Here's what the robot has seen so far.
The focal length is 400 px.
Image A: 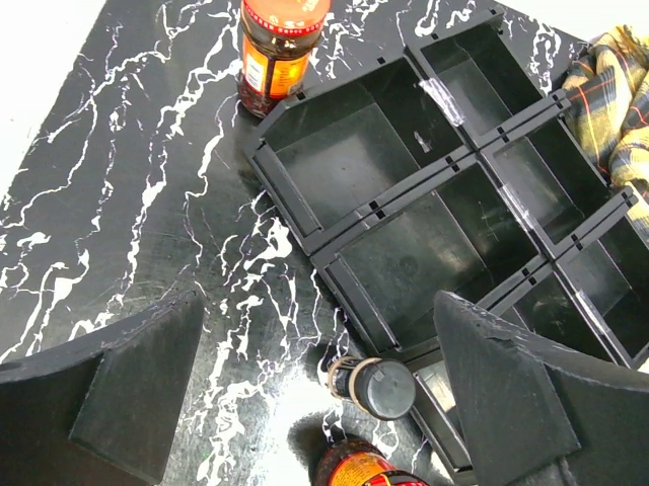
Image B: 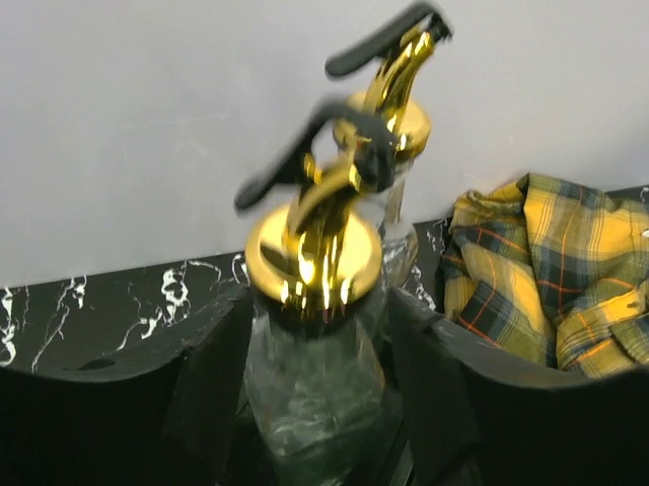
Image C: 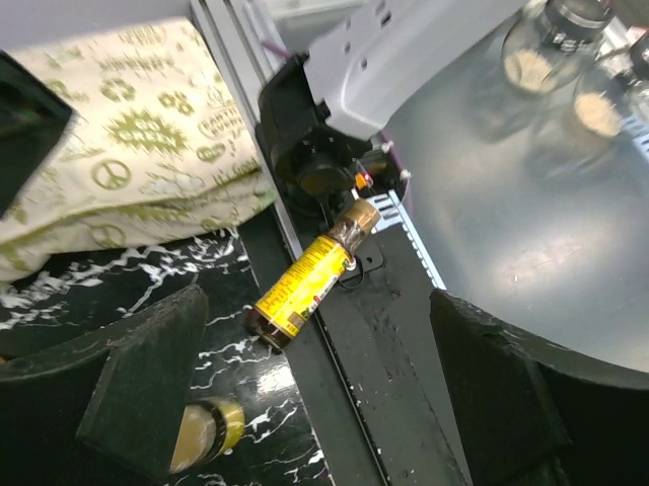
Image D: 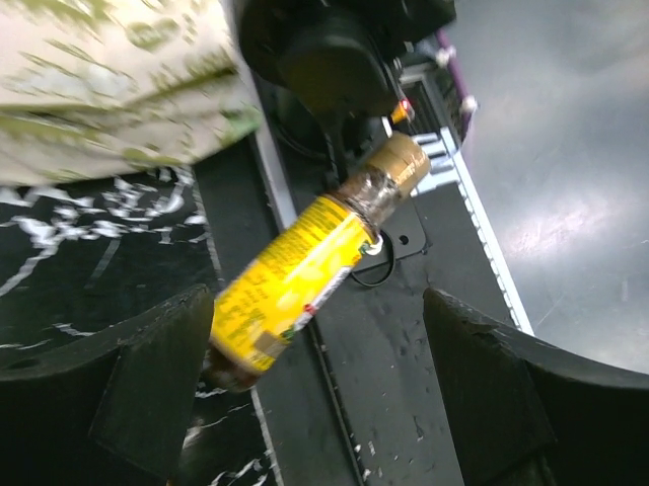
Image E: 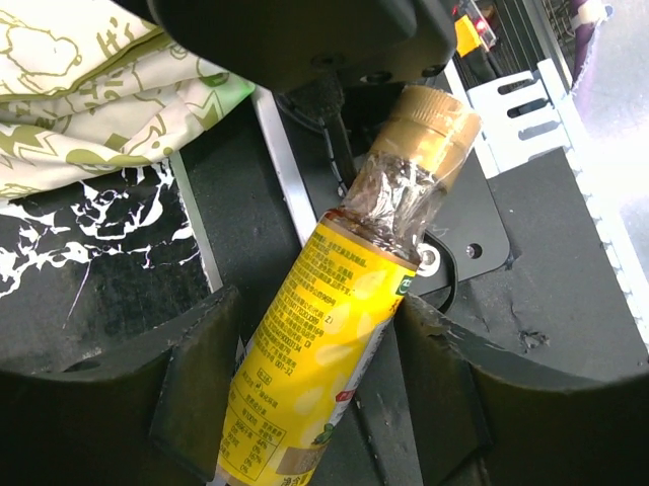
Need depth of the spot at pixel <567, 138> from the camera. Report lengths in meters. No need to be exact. 0.17
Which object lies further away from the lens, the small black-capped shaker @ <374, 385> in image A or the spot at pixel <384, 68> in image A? spot at pixel <384, 68> in image A
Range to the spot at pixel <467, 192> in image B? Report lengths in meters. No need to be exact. 0.42
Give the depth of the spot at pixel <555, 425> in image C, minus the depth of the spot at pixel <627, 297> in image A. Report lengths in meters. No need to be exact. -0.39
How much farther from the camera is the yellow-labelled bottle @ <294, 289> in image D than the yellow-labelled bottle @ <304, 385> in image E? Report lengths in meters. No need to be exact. 0.07
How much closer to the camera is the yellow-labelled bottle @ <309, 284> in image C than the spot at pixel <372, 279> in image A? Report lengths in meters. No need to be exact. 0.06
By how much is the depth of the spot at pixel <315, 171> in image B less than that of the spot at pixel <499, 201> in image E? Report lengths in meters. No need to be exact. 0.07
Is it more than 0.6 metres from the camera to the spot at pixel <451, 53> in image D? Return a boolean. False
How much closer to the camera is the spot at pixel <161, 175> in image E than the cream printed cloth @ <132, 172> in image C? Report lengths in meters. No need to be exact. 0.19
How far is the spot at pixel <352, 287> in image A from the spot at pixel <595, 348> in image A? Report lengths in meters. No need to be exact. 0.23
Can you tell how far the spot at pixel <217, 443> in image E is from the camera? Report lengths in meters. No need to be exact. 0.12
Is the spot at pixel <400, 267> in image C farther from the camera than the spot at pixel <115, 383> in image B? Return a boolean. True
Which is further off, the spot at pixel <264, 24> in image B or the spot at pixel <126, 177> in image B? spot at pixel <126, 177> in image B
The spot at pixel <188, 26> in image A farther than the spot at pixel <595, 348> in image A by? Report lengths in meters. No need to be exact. 0.06
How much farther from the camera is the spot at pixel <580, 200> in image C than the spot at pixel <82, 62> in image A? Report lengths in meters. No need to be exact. 0.08
